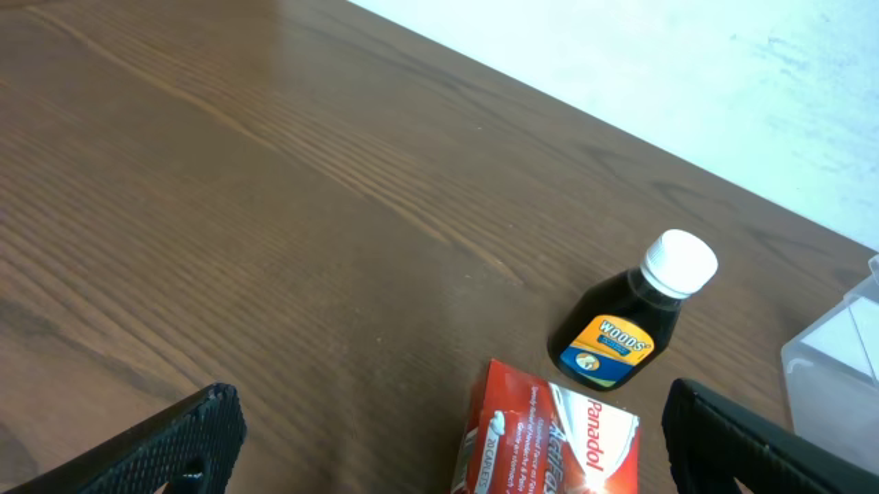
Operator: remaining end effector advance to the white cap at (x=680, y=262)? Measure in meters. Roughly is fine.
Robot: 0.12 m
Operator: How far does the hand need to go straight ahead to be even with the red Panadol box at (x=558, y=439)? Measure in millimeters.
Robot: 82 mm
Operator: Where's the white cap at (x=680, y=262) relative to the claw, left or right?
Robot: Right
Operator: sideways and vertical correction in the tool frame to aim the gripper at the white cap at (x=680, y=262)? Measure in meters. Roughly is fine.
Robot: Right 0.11 m; down 0.03 m
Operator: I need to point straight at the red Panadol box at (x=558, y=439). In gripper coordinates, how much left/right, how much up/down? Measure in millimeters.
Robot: Right 56 mm; down 106 mm
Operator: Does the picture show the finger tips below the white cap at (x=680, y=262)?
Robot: Yes
